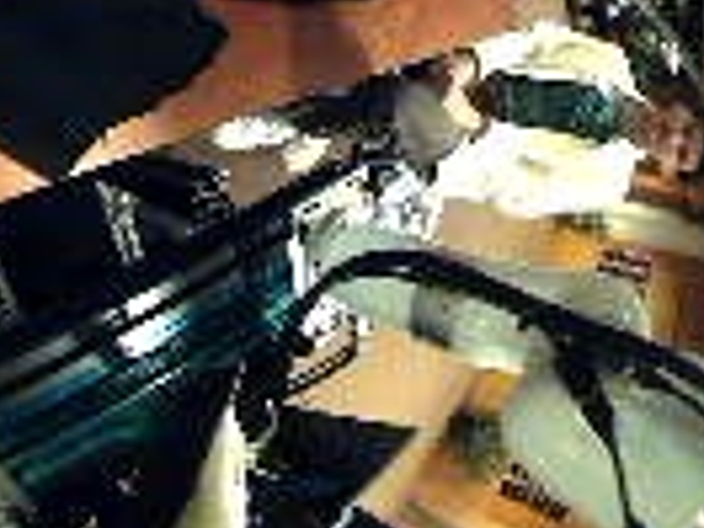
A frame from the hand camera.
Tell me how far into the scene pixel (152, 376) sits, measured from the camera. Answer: approximately 0.322 m
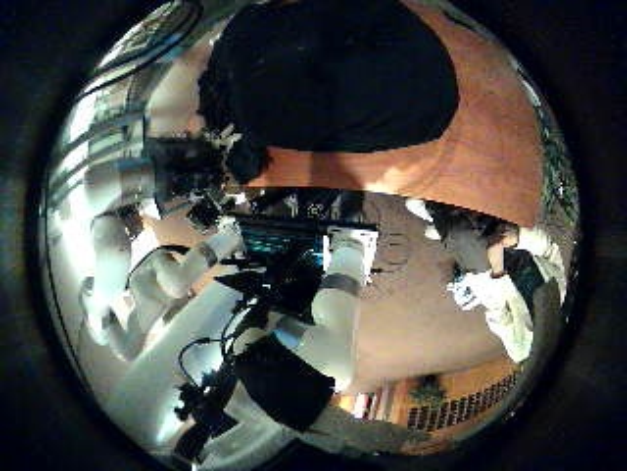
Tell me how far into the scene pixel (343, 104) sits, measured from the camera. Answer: approximately 0.203 m
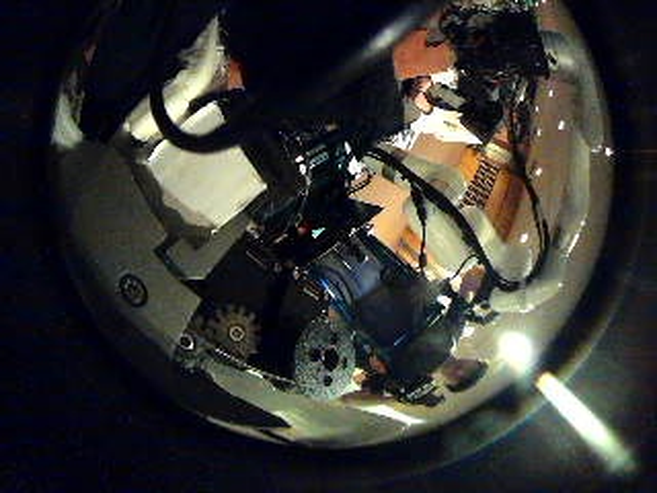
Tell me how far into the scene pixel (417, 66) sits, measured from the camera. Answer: approximately 0.409 m
